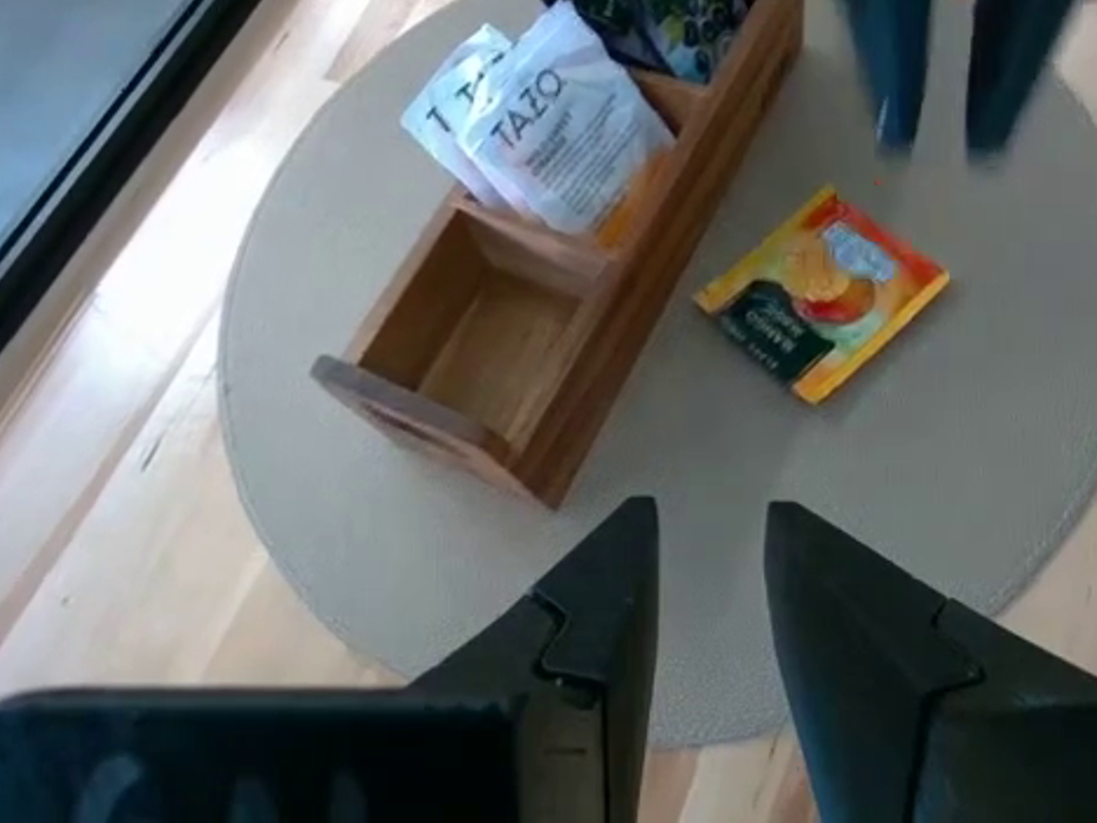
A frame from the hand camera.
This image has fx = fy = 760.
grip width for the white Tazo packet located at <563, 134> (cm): 6.3
